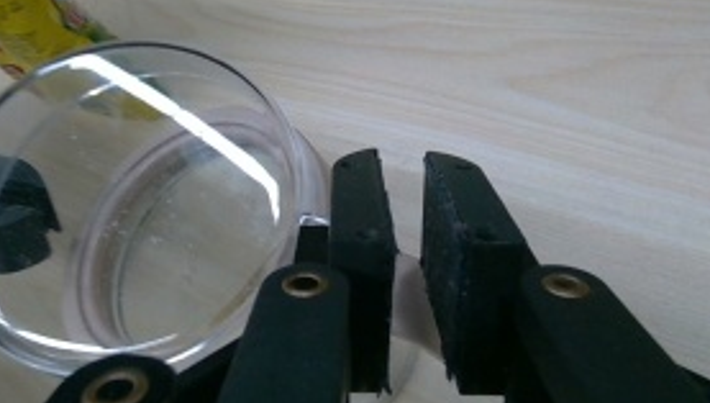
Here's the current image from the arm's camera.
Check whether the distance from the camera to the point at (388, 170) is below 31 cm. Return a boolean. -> true
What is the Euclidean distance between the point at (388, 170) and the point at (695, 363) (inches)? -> They're about 5.1 in apart.
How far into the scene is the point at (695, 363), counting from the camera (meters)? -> The depth is 0.173 m.
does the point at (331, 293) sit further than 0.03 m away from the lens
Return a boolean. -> true
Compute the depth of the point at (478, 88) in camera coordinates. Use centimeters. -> It's about 24.6 cm away.
